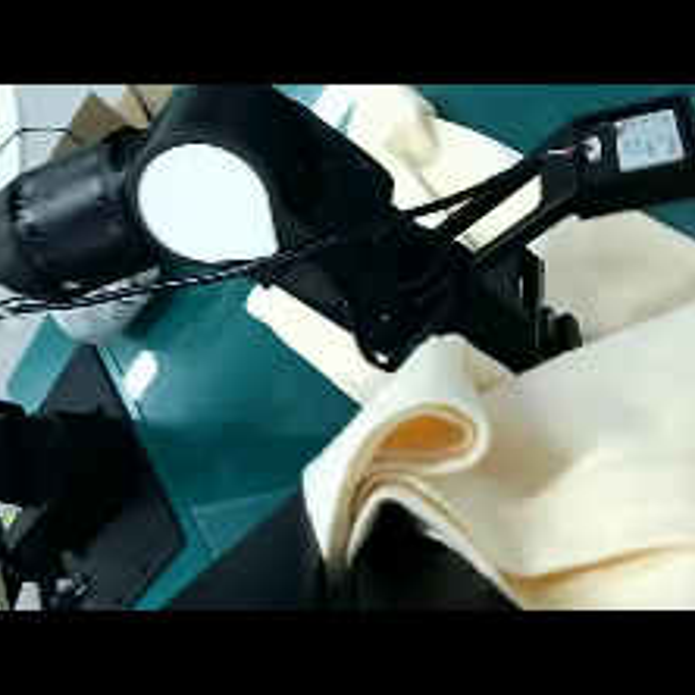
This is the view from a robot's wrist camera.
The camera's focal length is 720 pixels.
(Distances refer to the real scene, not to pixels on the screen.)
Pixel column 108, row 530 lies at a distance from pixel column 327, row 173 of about 46.7 cm.
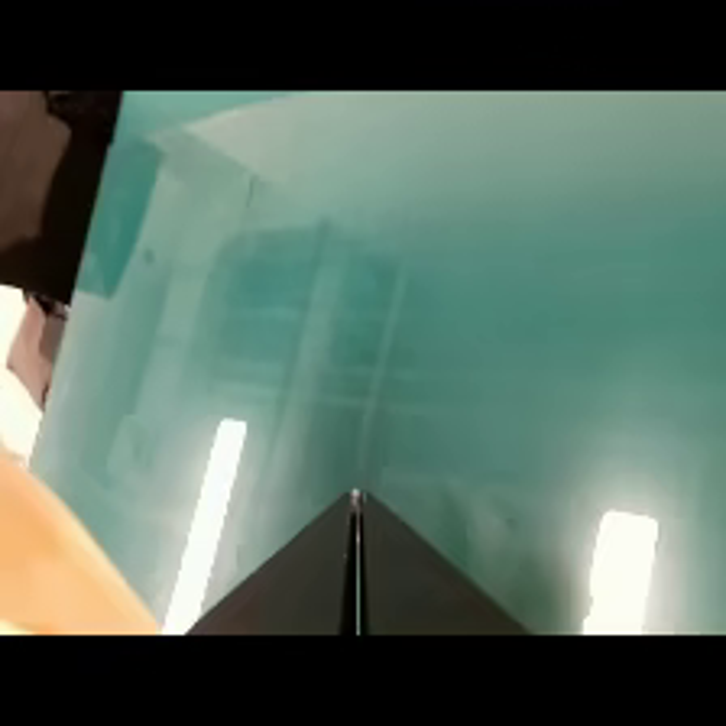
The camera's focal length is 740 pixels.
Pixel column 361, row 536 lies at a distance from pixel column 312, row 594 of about 3.2 cm.
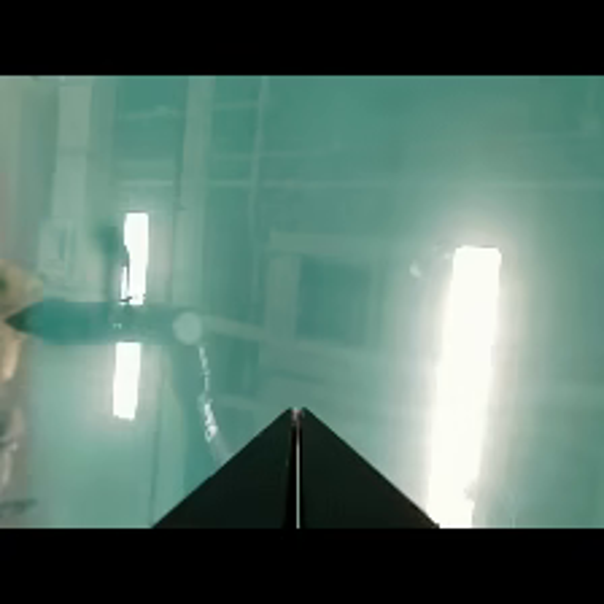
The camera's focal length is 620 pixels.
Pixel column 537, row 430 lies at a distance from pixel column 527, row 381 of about 2.7 cm.
